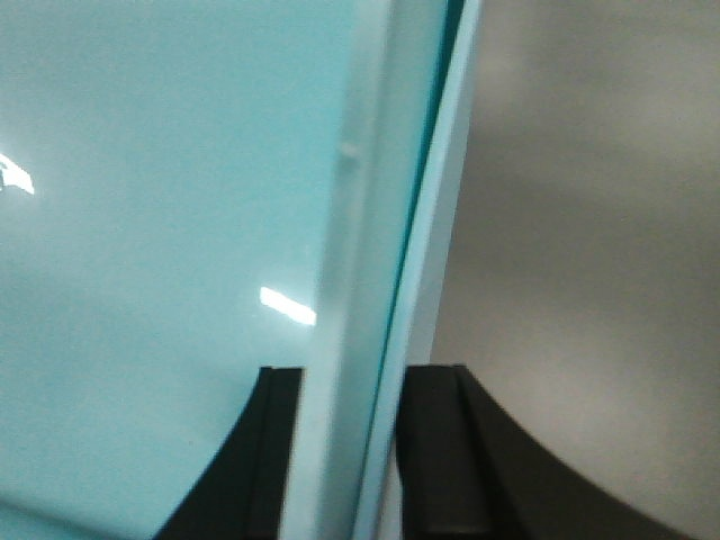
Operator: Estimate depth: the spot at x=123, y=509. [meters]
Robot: 0.19 meters
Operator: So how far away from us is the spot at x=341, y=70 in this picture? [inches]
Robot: 7 inches
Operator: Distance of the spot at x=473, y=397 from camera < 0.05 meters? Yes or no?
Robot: no
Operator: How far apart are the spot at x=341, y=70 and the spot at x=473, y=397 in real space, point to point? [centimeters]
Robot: 12 centimeters
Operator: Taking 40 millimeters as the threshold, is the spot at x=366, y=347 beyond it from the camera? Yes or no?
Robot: yes
